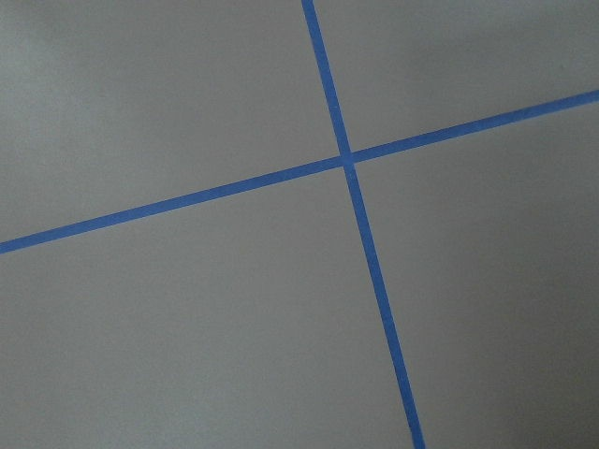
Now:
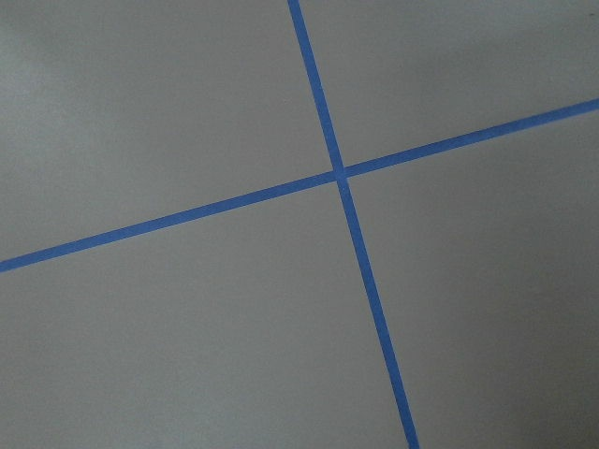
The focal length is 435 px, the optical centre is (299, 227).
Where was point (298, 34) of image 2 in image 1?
[306, 14]
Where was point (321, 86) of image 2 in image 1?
[329, 69]
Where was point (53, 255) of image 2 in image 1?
[53, 238]
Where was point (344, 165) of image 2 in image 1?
[352, 150]
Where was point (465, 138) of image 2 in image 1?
[475, 125]
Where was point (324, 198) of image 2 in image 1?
[330, 184]
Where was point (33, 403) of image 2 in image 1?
[31, 387]
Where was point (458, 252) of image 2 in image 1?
[465, 240]
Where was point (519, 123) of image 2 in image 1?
[531, 111]
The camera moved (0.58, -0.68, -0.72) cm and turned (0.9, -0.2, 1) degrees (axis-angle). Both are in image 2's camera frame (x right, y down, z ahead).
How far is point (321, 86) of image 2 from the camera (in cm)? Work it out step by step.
Match in image 1: (329, 69)
Lens distortion: small
Corrected for the turn = (329, 69) rotated by (-0.9, 0.2, -1) degrees = (328, 76)
Shift in y = 76 − 86 = -10 px
Pixels from centre = 76 − 227 = -151 px
Depth = (focal length × move down − pixels from centre × move ahead) / shift = (435 × (-0.68) − (-151) × (-0.72)) / (-10) = (-295.8 − 108.72) / (-10) = -404.52 / (-10) = 40.5 cm
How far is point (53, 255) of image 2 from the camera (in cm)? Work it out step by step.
Match in image 1: (53, 238)
Lens distortion: small
Corrected for the turn = (53, 238) rotated by (-0.9, 0.2, -1) degrees = (55, 249)
Shift in y = 249 − 255 = -6 px, too small to triangulate
Depth by eye ≈ 41.1 cm
